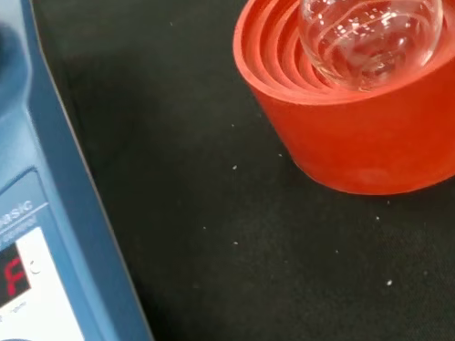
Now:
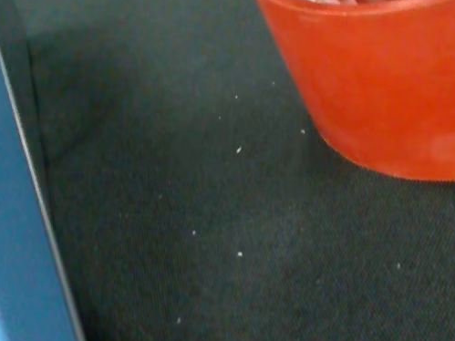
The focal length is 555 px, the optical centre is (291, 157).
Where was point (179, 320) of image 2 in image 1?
[197, 286]
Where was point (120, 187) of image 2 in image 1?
[150, 193]
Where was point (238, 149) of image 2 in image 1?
[234, 167]
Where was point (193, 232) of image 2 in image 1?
[204, 228]
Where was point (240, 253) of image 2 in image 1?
[235, 242]
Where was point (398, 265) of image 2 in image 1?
[336, 251]
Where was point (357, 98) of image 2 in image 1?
[311, 145]
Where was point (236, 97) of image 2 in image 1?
[232, 125]
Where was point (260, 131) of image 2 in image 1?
[249, 153]
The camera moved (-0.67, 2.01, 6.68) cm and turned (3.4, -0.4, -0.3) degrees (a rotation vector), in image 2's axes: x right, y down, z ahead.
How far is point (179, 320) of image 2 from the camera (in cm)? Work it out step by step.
Match in image 1: (197, 286)
Lens distortion: small
With the camera's turn undone = (197, 286) rotated by (-3.4, 0.4, 0.3) degrees = (199, 321)
Shift in x = 199 − 179 = 20 px
Pixels from centre = 199 − 291 = -92 px
Depth = (focal length × move right − pixels from centre × move ahead) ÷ shift = (555 × (-0.67) − (-92) × 6.68) ÷ 20 = (-371.85 − (-614.56)) ÷ 20 = 242.71 ÷ 20 = 12.1 cm
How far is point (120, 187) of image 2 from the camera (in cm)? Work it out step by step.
Match in image 1: (150, 193)
Lens distortion: small
With the camera's turn undone = (150, 193) rotated by (-3.4, 0.4, 0.3) degrees = (153, 225)
Shift in y = 225 − 187 = 38 px
Pixels from centre = 225 − 157 = 68 px
Depth = (focal length × move down − pixels from centre × move ahead) ÷ shift = (555 × 2.01 − 68 × 6.68) ÷ 38 = (1115.55 − 454.24) ÷ 38 = 661.31 ÷ 38 = 17.4 cm
